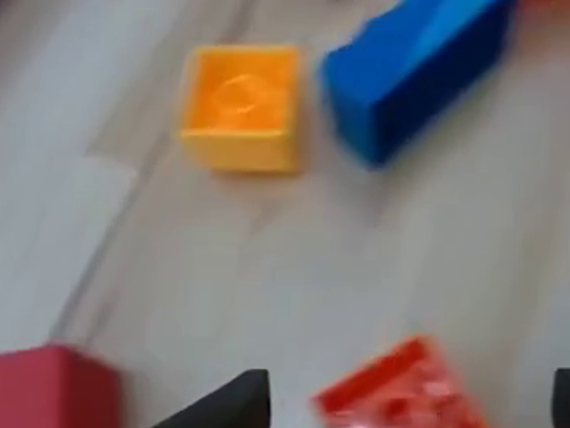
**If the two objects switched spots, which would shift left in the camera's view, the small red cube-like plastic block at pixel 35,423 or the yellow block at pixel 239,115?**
the yellow block

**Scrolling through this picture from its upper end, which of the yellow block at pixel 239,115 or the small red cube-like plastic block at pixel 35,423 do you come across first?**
the yellow block

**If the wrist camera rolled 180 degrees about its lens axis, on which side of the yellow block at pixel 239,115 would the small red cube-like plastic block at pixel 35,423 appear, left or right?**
right

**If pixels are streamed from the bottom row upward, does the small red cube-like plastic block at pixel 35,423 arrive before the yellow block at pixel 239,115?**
yes

